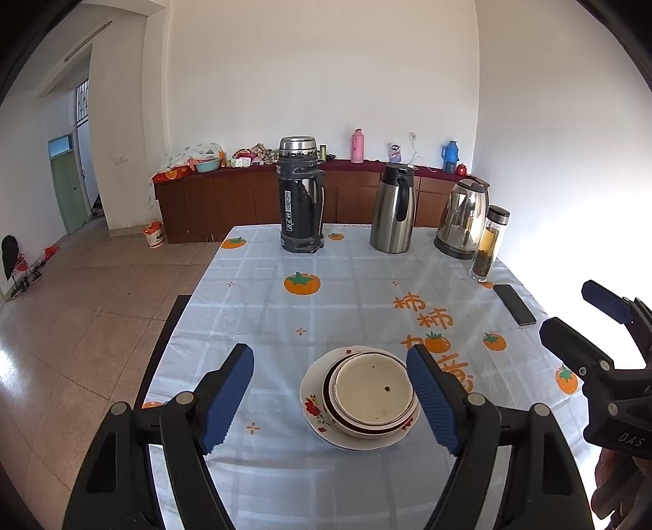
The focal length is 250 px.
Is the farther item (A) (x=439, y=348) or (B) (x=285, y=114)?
(B) (x=285, y=114)

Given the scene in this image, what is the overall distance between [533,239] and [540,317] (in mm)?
1582

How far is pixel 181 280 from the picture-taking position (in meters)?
2.019

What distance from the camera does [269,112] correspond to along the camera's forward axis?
2.203 metres

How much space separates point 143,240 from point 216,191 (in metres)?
1.498

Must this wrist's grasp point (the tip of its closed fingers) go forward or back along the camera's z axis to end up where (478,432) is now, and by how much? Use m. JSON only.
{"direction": "back", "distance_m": 0.069}

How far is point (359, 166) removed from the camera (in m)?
2.306

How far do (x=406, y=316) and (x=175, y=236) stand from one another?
2913 millimetres

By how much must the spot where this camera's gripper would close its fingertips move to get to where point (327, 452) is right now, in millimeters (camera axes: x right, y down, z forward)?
(-1, 209, 165)

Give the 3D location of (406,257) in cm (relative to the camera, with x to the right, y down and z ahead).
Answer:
(24.0, -7.3, 74.2)

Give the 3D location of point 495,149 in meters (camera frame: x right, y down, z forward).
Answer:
(1.714, -1.356, 1.888)

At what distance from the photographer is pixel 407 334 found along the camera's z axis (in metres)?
0.484

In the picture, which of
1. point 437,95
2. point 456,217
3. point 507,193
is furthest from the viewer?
point 437,95

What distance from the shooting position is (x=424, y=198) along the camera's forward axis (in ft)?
7.742

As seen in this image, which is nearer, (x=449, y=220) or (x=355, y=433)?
(x=355, y=433)

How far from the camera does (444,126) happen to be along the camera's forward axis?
2.205m

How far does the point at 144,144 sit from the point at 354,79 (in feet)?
8.703

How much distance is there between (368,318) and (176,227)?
2791 millimetres

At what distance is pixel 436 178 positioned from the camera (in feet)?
7.315

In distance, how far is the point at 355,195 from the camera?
2.334m

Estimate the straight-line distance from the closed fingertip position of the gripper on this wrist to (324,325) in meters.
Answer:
0.379

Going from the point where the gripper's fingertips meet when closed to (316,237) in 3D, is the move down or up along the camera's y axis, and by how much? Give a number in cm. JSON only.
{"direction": "up", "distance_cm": 16.4}

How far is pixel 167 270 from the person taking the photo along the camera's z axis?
2.146 meters

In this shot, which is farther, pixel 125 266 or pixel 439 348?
pixel 125 266

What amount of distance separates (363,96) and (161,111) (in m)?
2.361

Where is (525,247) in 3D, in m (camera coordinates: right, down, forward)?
(1.707, -0.288, 1.671)

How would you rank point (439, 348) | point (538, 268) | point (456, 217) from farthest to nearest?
point (538, 268), point (456, 217), point (439, 348)
